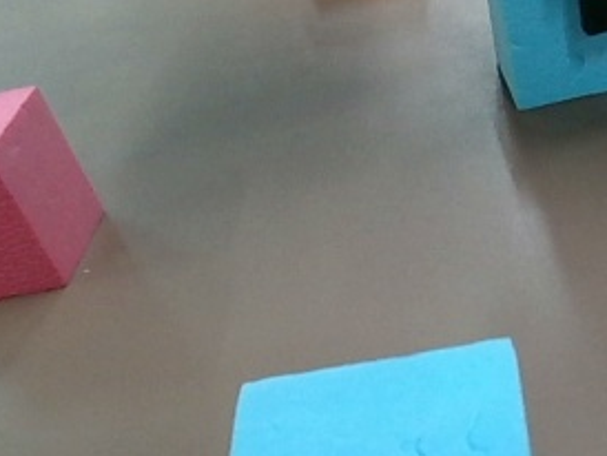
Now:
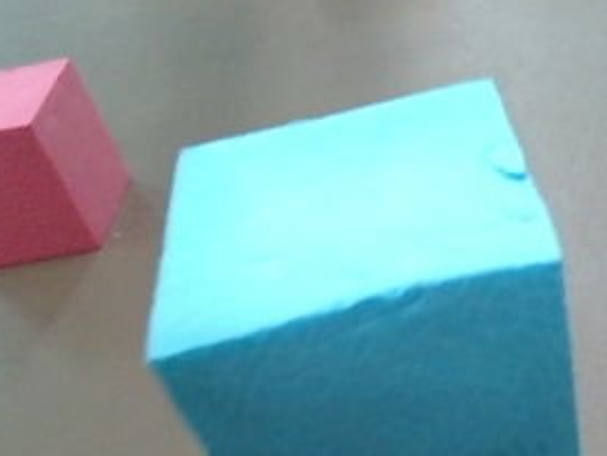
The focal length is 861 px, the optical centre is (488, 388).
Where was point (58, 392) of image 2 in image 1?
[9, 444]
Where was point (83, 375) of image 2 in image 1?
[37, 424]
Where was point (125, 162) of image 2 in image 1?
[99, 195]
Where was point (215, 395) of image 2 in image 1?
moved
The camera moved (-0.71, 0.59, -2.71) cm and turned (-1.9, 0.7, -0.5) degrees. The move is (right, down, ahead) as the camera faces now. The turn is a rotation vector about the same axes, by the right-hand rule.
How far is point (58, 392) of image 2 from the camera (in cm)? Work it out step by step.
Match in image 1: (9, 444)
Lens distortion: small
With the camera's turn undone = (9, 444) rotated by (1.9, -0.7, 0.5) degrees = (-4, 411)
Disparity in x = -4 - 58 = -62 px
Pixels from centre = -4 - 488 = -492 px
Depth = (focal length × move right - pixels from centre × move ahead) / disparity = (861 × (-0.71) - (-492) × (-2.71)) / (-62) = (-611.31 - 1333.32) / (-62) = -1944.63 / (-62) = 31.4 cm
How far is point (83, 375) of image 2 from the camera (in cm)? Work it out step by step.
Match in image 1: (37, 424)
Lens distortion: small
With the camera's turn undone = (37, 424) rotated by (1.9, -0.7, 0.5) degrees = (24, 392)
Disparity in x = 24 - 83 = -59 px
Pixels from centre = 24 - 488 = -464 px
Depth = (focal length × move right - pixels from centre × move ahead) / disparity = (861 × (-0.71) - (-464) × (-2.71)) / (-59) = (-611.31 - 1257.44) / (-59) = -1868.75 / (-59) = 31.7 cm
